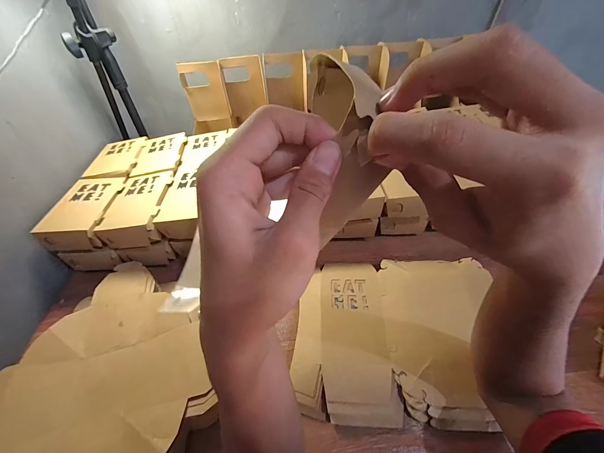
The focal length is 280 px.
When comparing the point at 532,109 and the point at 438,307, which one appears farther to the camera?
the point at 438,307

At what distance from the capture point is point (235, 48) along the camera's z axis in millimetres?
710

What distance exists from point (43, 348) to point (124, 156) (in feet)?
1.226

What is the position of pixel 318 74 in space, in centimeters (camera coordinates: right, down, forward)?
(4.0, -36.7, 67.2)

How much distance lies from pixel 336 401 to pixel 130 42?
0.861 metres

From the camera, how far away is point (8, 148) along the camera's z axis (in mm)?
436

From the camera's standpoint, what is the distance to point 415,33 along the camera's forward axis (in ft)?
2.372

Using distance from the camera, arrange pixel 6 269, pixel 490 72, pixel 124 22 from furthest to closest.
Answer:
pixel 124 22 > pixel 6 269 > pixel 490 72

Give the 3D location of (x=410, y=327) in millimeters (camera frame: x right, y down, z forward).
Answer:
(148, 139, 379)

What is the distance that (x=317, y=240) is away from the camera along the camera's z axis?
12.9 cm

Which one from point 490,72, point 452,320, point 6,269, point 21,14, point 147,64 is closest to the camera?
point 490,72

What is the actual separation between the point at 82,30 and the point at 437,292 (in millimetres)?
759

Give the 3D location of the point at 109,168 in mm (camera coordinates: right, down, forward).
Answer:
(-382, -115, 551)

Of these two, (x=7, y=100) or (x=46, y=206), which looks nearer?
(x=7, y=100)

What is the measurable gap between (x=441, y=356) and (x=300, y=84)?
63.9 centimetres

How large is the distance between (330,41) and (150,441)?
85.0cm

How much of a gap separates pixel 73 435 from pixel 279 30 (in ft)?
2.760

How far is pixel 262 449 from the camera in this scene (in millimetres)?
223

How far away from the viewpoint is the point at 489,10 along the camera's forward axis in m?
0.705

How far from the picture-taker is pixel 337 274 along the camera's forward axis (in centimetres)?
44.7

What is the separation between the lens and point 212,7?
25.61 inches

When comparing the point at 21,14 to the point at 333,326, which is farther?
the point at 21,14

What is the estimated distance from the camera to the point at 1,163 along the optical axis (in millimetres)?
423
